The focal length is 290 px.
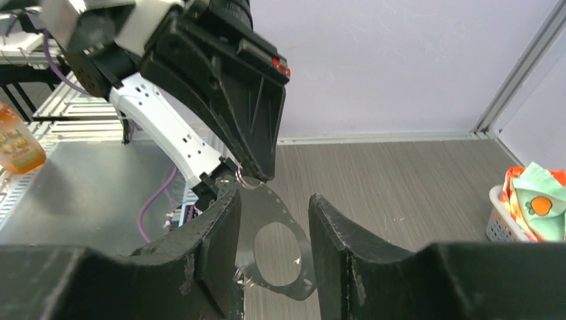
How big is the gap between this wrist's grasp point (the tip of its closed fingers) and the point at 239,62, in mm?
110

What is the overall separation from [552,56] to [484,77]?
0.131 m

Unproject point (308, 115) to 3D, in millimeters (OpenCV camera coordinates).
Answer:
(79, -135, 803)

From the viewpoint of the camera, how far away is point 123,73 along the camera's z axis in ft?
1.441

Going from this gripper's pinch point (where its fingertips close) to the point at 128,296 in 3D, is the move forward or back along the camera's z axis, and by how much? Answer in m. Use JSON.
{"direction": "back", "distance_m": 0.104}

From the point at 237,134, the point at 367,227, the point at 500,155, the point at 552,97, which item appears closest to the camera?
the point at 237,134

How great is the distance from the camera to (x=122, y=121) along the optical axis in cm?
73.5

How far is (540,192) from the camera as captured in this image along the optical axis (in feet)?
1.630

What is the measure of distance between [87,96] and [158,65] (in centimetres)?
85.3

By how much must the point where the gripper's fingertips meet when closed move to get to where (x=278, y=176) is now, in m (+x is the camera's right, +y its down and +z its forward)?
(0.001, 0.012, 0.530)

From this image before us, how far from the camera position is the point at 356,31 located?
64.7 cm

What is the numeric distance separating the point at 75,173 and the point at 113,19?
604 millimetres

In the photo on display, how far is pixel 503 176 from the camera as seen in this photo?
0.710m

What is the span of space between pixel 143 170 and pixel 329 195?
43.6 centimetres

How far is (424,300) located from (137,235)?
0.607 m

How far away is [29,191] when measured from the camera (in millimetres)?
616

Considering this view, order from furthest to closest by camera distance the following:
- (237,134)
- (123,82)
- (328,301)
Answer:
(123,82) → (237,134) → (328,301)

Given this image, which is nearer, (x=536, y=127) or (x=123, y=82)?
(x=123, y=82)

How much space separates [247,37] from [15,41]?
1.227 meters

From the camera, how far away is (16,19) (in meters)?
0.494

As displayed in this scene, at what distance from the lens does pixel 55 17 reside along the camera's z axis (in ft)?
0.551

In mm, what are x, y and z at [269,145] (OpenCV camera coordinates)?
(-7, -14, 226)

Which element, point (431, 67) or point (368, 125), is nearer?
point (431, 67)

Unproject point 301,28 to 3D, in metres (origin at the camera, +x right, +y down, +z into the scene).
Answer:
(0.048, -0.299, 0.635)

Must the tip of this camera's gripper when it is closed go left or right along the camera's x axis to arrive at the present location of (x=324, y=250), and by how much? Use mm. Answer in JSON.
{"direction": "right", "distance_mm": 18}

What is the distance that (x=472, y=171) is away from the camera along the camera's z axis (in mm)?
717
